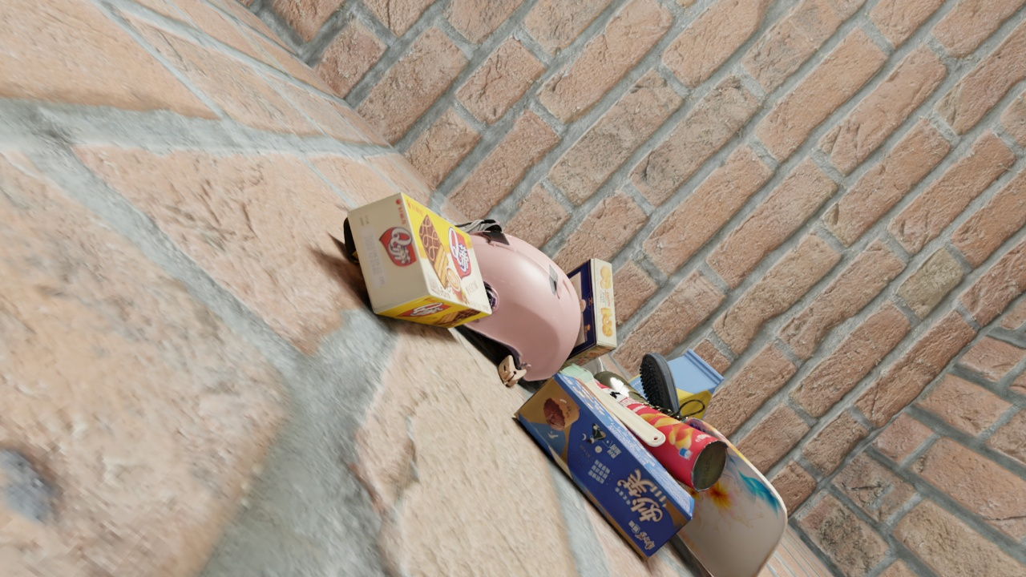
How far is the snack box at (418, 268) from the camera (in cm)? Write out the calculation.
Edges: (399, 193), (443, 327)
Real size across the view: about 15.5 cm
Size in pixels = sqrt((443 - 399)^2 + (327 - 193)^2) = 141 px
Focal length: about 740 px
Distance = focal length * real size / size in pixels = 740 * 15.5 / 141 = 81.3 cm
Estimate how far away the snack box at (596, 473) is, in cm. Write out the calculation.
Edges: (538, 389), (675, 534)
Real size across the view: about 22.7 cm
Size in pixels = sqrt((675 - 538)^2 + (534 - 389)^2) = 199 px
Distance = focal length * real size / size in pixels = 740 * 22.7 / 199 = 84.4 cm
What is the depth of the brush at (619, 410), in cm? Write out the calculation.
Edges: (567, 366), (661, 444)
Real size across the view: about 16.1 cm
Size in pixels = sqrt((661 - 567)^2 + (444 - 366)^2) = 122 px
Distance = focal length * real size / size in pixels = 740 * 16.1 / 122 = 97.7 cm
